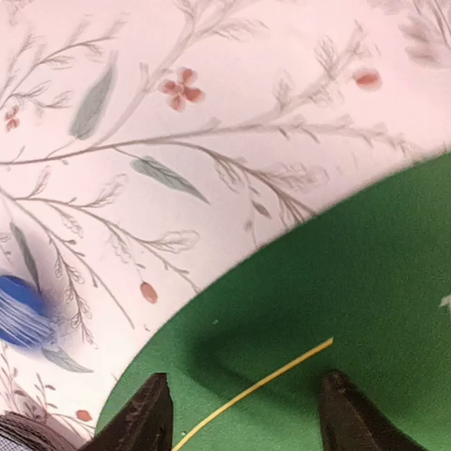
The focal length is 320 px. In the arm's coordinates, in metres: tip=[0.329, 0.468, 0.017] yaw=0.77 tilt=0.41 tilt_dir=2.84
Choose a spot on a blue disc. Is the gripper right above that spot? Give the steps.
Blue disc: pixel (11, 307)
Going straight down, the gripper lands at: (250, 378)
Offset right in the picture ≈ -0.115 m
Offset up in the picture ≈ 0.012 m
Picture right, in the arm's axes = (cos(yaw), sin(yaw)) = (cos(0.77), sin(0.77)) = (0.718, 0.696)
Picture up, in the arm's axes = (-sin(yaw), cos(yaw)) = (-0.696, 0.718)
Move = offset right × picture right + offset up × picture up = -0.115 × (0.718, 0.696) + 0.012 × (-0.696, 0.718) = (-0.091, -0.071) m
Goal = tip + move = (0.329, 0.468) + (-0.091, -0.071) = (0.238, 0.397) m
Distance to move = √((-0.091)² + (-0.071)²) = 0.115 m
Lined up (within 0.02 m)? 0.115 ≥ 0.02, so no
